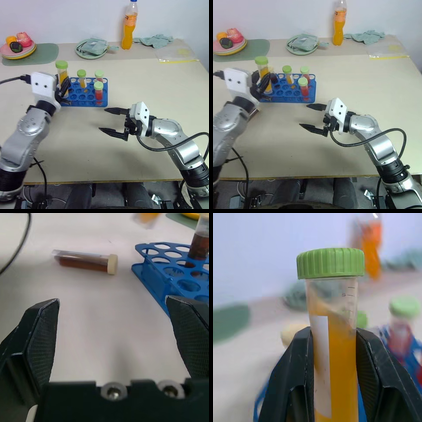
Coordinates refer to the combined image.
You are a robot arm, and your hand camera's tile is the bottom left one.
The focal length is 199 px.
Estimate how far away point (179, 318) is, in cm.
8.9
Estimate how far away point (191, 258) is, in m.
0.300
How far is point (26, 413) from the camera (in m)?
0.067
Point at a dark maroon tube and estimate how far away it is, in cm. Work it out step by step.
Position in the image: (85, 261)
Opposite edges: (56, 260), (117, 265)
Apparent span = √((117 - 56)² + (265 - 260)²) = 61 px
True span ≈ 10.6 cm
Distance = focal length × true span / apparent span = 199 × 10.6 / 61 = 34.6 cm
